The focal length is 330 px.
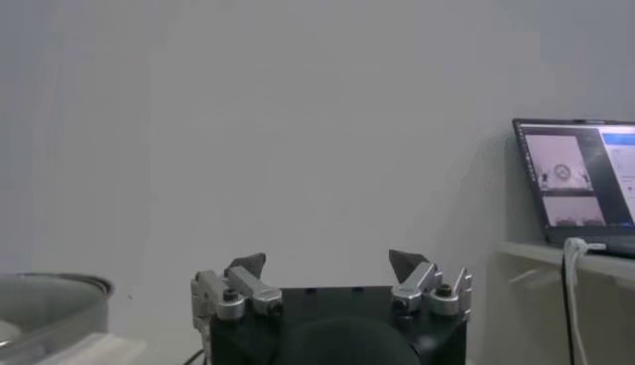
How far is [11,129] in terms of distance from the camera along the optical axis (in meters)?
0.57

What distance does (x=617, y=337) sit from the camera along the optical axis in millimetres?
566

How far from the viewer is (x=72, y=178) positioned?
1.901ft

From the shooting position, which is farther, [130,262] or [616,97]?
[616,97]

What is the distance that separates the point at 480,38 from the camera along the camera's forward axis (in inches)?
25.02

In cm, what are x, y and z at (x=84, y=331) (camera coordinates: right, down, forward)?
(-17.6, 10.7, 24.2)

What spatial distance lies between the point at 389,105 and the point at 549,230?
1.164 ft

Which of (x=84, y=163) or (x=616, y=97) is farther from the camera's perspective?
(x=616, y=97)

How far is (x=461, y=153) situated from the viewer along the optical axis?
628 mm

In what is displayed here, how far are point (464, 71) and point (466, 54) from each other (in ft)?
0.12

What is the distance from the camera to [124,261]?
0.59 metres

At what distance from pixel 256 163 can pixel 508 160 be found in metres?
0.49

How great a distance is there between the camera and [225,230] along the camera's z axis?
59.9 centimetres

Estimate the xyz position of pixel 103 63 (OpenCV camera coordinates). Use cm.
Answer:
(-39.3, -22.6, 58.8)

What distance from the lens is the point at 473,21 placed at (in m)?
0.63

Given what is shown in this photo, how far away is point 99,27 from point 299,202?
486mm

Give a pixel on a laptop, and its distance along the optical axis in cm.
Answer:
[580, 178], 60.2 cm
